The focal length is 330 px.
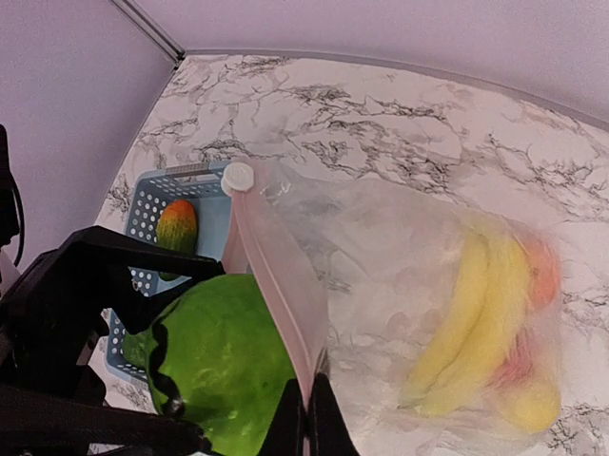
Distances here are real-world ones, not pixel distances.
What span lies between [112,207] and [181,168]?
0.29m

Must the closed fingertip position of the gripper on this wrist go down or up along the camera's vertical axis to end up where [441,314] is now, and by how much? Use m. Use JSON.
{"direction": "down", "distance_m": 0.040}

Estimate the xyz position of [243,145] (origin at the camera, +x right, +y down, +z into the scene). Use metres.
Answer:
(-0.084, -0.124, 0.500)

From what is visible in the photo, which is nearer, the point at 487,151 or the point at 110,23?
the point at 487,151

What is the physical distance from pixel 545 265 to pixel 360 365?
0.23 m

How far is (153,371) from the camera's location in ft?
0.33

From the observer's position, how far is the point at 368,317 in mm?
341

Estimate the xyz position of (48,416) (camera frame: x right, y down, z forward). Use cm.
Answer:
(-7.1, 5.4, 6.3)

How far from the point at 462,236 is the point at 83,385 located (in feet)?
1.14

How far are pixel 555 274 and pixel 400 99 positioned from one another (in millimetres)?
300

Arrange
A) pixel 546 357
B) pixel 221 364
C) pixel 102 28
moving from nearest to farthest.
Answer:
pixel 221 364
pixel 546 357
pixel 102 28

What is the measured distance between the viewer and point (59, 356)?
11.7 centimetres

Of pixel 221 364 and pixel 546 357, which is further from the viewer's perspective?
pixel 546 357

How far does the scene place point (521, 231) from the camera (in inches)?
12.16

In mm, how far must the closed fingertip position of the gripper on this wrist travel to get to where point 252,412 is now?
20

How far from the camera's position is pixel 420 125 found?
1.295 ft

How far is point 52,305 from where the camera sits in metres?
0.12

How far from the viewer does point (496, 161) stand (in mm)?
343

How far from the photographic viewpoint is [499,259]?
0.932 ft

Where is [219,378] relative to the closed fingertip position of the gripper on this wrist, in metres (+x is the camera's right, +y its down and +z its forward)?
(-0.027, -0.001, 0.005)

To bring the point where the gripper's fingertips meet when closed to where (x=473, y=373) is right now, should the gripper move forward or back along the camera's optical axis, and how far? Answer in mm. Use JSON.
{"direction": "forward", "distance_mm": 167}

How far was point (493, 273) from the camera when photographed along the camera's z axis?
11.02 inches

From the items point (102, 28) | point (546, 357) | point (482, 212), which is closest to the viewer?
point (546, 357)

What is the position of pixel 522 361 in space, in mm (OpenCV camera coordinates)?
(223, 135, 252)

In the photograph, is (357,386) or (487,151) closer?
(357,386)

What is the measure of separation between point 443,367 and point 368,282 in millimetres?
123

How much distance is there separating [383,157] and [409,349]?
23.4 centimetres
